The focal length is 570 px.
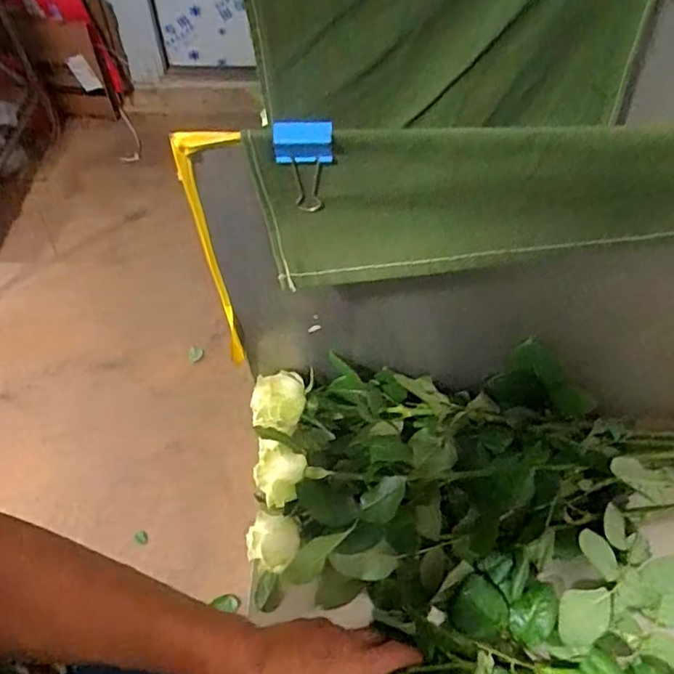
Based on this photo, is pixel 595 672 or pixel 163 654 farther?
pixel 595 672

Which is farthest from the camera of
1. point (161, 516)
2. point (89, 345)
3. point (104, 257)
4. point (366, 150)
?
point (104, 257)

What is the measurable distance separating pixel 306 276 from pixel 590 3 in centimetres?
43.5

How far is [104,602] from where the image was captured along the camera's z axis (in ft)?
1.236

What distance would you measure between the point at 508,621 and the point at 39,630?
1.286 ft

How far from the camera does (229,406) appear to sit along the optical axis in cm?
140.1

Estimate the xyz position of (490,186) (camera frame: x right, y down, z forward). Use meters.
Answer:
(0.092, -0.090, 0.343)

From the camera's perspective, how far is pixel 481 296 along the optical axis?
445 mm

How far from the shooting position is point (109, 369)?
57.02 inches

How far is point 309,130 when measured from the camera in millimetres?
298

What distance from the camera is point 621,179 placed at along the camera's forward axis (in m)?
0.333

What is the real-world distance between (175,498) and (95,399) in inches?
12.68

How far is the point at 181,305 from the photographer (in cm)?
162.6

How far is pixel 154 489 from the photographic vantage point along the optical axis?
1326 millimetres

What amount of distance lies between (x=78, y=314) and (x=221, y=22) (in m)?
1.132

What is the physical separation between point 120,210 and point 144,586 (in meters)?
1.475

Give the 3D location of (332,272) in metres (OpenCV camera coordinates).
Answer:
(-0.003, -0.042, 0.375)

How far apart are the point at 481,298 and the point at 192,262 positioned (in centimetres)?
126.8

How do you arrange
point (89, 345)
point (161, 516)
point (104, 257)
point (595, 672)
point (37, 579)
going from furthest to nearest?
1. point (104, 257)
2. point (89, 345)
3. point (161, 516)
4. point (595, 672)
5. point (37, 579)

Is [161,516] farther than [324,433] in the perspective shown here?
Yes

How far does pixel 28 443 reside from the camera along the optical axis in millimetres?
1345

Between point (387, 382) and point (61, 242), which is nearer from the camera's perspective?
point (387, 382)

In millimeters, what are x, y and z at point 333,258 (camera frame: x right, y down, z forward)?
(-3, -52, 375)
